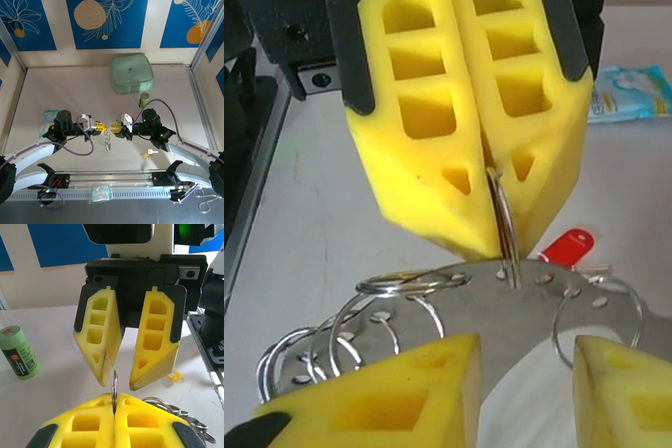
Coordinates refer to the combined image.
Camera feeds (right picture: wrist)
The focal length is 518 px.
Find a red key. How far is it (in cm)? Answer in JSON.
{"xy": [567, 246], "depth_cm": 35.8}
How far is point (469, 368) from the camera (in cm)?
7.7
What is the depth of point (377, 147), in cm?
9.7
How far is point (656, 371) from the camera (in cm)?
7.6
